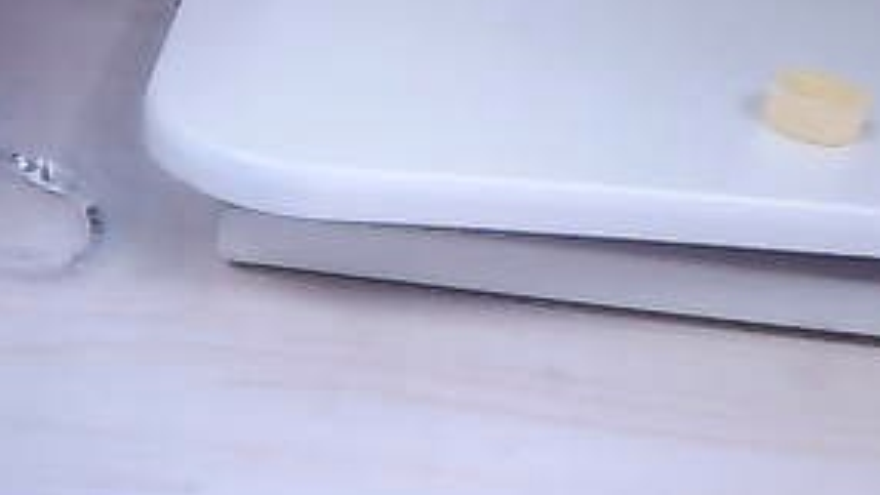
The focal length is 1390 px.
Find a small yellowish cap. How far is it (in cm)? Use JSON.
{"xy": [810, 102], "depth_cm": 46.5}
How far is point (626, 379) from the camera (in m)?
0.440
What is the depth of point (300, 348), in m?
0.427
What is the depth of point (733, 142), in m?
0.457
